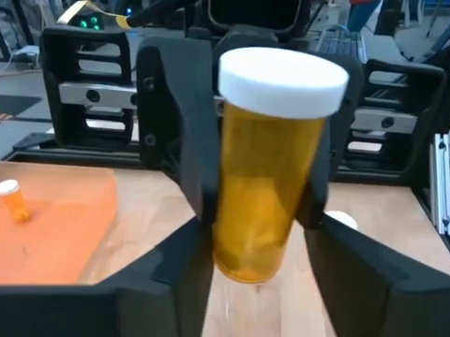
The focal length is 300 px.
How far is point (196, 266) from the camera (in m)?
0.076
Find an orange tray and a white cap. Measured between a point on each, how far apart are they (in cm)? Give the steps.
Orange tray: at (37, 252), depth ~ 39.9 cm
White cap: at (282, 83), depth ~ 5.3 cm
Offset across the image ~ 29.6 cm
Depth offset = 39.9 - 5.3 = 34.6 cm
Total distance = sqrt(offset across the image**2 + depth offset**2) = sqrt(29.6**2 + 34.6**2) = 45.5 cm
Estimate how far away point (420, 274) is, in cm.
6.1
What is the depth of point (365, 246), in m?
0.075
